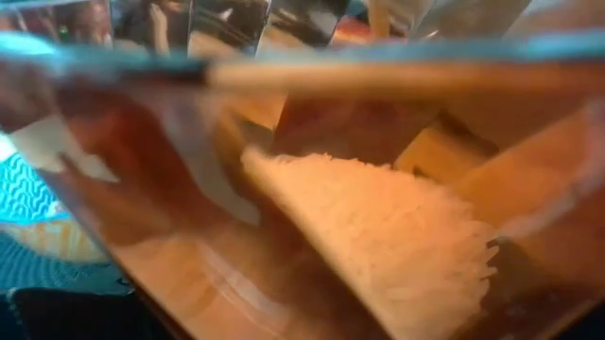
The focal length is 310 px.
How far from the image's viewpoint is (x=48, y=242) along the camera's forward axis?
0.09 metres

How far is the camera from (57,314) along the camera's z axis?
4.2 cm

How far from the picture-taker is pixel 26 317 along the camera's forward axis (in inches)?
1.48

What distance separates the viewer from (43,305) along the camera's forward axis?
40 millimetres

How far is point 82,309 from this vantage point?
0.150ft

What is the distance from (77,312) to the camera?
4.5 centimetres

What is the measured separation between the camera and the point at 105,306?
0.05 m
